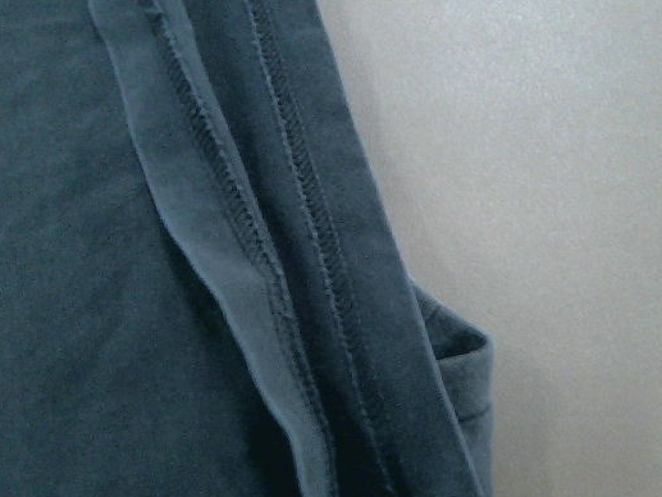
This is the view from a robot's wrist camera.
| which farther the surface at (110, 77) vs the surface at (562, 454) | The surface at (110, 77). |
| lens-to-surface at (539, 300) distance | 6.2 in. |
| the surface at (110, 77) distance from the surface at (284, 397) | 4.4 in. |
| the surface at (380, 428) z-depth | 5.4 in. |
| the surface at (256, 195) to the surface at (624, 267) dist | 4.0 in. |
